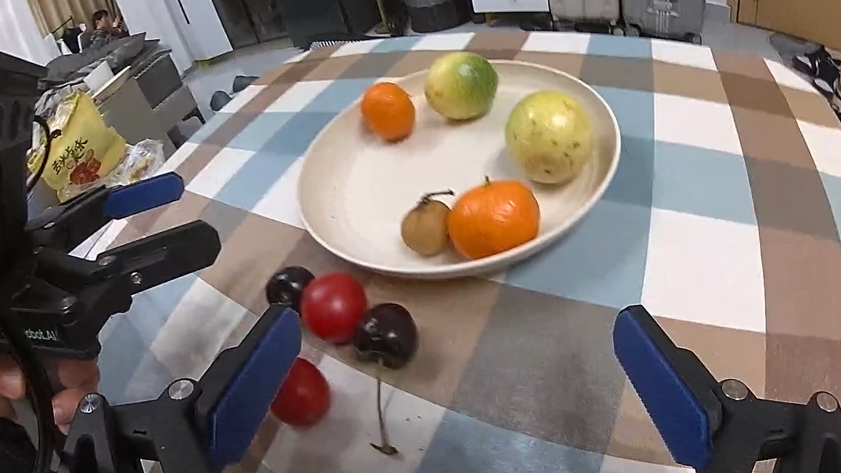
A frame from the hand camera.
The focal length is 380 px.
To keep the small orange at (x=496, y=218) from colliding with the red tomato at (x=302, y=398), which sideways direction in the image should it not be moved, right or left?
left
After rotating the image a quarter turn to the right, would the red tomato at (x=302, y=398) sit above or below the small orange at (x=496, y=218)?
above
